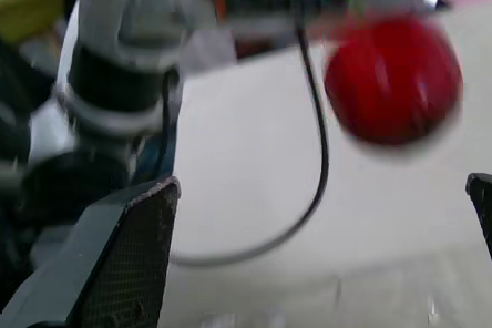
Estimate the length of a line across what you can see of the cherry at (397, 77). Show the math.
Physical span: about 2.9 cm
Edge pixels: (331, 105), (455, 54)
Span in pixels = sqrt((455 - 331)^2 + (105 - 54)^2) = 134 px
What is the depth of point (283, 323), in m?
0.299
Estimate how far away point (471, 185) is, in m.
0.101
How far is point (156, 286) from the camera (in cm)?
8.3
